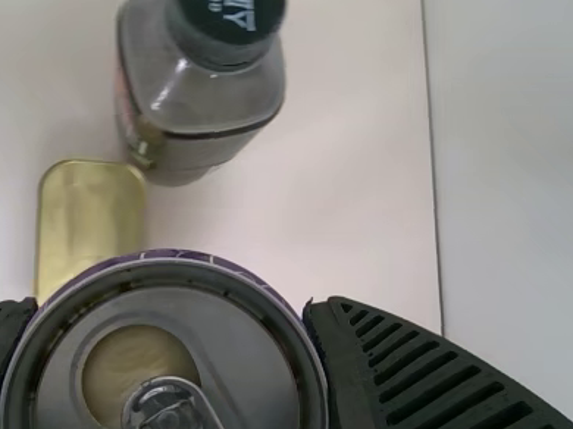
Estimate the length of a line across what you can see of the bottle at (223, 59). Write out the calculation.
Actual size ≈ 6.4 cm
Endpoints: (120, 58), (283, 60)
Apparent size = √((283 − 120)² + (60 − 58)²) = 163 px
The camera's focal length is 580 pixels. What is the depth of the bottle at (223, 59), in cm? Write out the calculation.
Distance from the camera = focal length × actual size / apparent size = 580 × 6.4 / 163 = 22.8 cm
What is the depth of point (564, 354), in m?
0.285
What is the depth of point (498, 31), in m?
0.321
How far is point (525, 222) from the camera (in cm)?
30.8
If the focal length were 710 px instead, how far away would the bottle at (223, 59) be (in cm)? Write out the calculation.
Distance from the camera = focal length × actual size / apparent size = 710 × 6.4 / 163 = 27.9 cm
